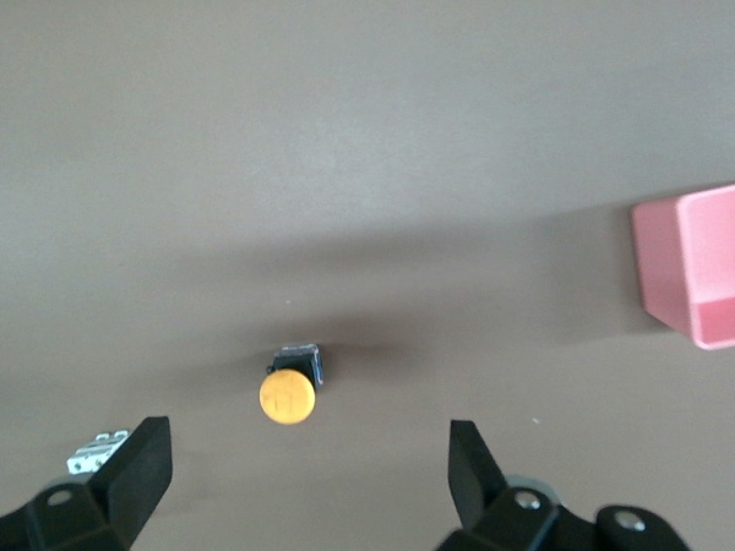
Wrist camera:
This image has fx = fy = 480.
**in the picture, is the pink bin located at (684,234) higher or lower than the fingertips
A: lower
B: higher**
B: higher

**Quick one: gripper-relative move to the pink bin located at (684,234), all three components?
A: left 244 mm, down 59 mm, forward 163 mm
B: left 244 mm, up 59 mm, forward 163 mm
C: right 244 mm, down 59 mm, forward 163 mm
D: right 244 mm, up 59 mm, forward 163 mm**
D: right 244 mm, up 59 mm, forward 163 mm

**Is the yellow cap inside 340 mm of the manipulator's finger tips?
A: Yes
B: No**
A: Yes

